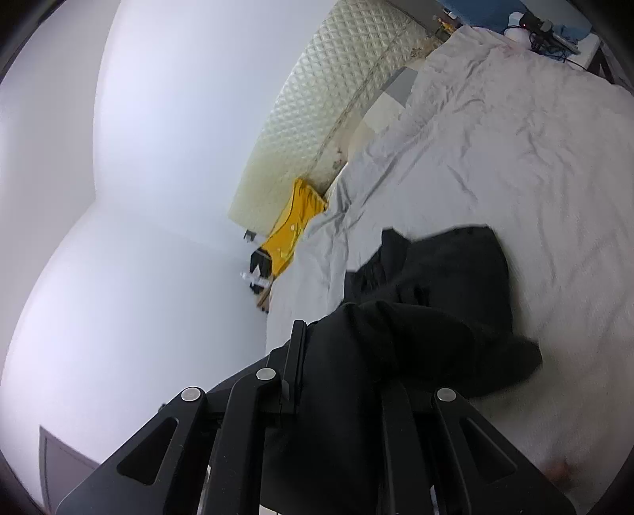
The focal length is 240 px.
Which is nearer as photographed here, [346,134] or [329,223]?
[329,223]

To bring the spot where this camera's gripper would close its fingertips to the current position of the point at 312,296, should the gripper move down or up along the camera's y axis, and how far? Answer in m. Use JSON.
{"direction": "down", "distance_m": 0.090}

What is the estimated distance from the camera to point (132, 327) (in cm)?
133.1

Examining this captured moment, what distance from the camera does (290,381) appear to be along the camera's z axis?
76mm

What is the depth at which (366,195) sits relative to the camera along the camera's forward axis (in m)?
0.841

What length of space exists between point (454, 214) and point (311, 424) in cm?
50.8

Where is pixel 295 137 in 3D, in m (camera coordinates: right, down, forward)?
(-0.114, -0.715, 1.244)

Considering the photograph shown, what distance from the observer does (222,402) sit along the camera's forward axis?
66mm

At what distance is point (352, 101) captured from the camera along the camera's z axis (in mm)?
1042

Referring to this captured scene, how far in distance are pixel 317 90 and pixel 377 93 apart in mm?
303

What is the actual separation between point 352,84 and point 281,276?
1.161m

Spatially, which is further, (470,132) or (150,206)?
(150,206)

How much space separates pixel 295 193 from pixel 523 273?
1.302 m

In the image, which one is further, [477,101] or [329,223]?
[329,223]

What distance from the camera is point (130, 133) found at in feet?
4.025

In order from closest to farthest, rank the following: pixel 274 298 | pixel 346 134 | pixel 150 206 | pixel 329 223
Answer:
pixel 329 223
pixel 346 134
pixel 274 298
pixel 150 206

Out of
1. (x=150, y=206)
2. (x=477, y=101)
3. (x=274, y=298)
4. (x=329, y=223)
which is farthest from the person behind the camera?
(x=150, y=206)

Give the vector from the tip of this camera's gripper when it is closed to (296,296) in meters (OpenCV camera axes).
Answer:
(-0.088, 0.107, 0.977)

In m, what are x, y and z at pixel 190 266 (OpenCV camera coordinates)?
(-1.053, 0.019, 1.867)

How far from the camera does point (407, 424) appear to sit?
0.051 metres

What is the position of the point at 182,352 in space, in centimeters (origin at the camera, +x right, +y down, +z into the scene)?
(-93.2, 61.7, 144.9)

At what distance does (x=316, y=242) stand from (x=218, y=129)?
1004 mm

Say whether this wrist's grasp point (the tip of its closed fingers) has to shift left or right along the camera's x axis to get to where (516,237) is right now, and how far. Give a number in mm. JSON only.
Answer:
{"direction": "right", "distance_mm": 314}

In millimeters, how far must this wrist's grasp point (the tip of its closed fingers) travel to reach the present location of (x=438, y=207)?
499

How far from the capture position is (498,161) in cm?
35.5

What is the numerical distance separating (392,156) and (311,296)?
1.991 feet

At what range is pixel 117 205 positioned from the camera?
1.713m
